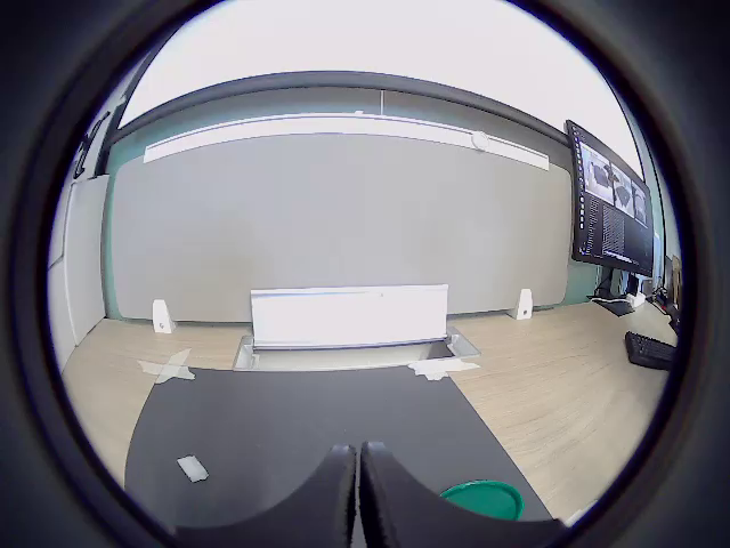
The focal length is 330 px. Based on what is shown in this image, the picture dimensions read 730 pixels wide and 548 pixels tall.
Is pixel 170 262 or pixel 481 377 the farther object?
pixel 170 262

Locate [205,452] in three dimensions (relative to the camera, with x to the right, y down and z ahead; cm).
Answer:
(-15.3, 16.0, 21.3)

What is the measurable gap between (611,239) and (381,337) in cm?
62.1

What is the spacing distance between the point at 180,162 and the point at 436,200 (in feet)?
1.384

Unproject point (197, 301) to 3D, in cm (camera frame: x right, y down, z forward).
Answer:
(-27.7, 3.1, 45.5)

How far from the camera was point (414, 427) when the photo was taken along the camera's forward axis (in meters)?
0.290

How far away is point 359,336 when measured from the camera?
0.500 metres

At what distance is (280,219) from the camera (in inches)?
17.59

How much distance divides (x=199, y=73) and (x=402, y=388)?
62.2cm

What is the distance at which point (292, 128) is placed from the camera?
408mm

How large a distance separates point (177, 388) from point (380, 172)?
0.416 meters

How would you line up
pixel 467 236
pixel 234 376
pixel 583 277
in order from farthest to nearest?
pixel 583 277 > pixel 467 236 > pixel 234 376

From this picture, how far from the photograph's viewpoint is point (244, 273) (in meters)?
0.459

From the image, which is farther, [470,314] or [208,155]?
[470,314]

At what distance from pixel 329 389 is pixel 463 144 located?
0.416 meters

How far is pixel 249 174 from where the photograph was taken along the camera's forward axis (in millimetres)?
416

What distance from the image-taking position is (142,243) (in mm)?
402

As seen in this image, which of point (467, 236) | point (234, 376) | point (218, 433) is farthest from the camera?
point (467, 236)

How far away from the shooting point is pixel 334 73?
0.390 meters

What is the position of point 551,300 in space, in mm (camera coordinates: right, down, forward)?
(402, 39, 594)

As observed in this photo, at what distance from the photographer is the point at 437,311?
0.520m

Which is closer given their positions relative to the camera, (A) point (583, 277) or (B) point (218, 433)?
(B) point (218, 433)

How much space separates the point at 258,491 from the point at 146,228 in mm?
445
